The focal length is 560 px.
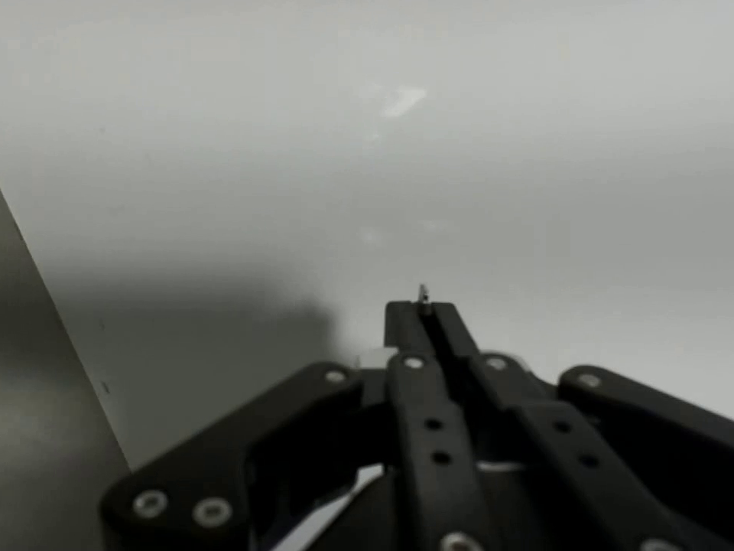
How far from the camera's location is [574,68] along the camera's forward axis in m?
0.222

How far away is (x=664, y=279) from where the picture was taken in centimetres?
27.3

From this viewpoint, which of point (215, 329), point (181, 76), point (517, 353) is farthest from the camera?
point (517, 353)

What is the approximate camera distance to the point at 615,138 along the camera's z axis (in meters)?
0.237

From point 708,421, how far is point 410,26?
0.525 ft

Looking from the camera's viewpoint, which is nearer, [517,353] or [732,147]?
[732,147]

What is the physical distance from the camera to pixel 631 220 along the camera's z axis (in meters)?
0.256

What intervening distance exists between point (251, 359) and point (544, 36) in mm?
184

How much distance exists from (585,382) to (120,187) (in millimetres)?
184

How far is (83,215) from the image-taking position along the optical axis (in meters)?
0.223

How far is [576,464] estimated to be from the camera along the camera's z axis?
0.298ft

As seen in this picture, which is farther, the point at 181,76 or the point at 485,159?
the point at 485,159

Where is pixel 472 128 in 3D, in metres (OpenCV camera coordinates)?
(0.042, -0.058, 0.228)

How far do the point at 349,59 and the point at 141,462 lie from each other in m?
0.227

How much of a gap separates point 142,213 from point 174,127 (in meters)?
0.039

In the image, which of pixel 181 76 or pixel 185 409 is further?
pixel 185 409

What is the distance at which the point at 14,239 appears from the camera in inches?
8.91

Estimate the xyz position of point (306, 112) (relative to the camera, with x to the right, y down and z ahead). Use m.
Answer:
(-0.023, -0.063, 0.216)

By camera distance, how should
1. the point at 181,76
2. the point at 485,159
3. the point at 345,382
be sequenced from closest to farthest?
the point at 345,382 < the point at 181,76 < the point at 485,159

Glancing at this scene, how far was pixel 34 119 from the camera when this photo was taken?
204 millimetres

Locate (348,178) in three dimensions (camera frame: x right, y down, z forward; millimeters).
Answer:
(-8, -40, 230)

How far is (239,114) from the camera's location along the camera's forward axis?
0.699ft

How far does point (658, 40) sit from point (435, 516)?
0.215 meters
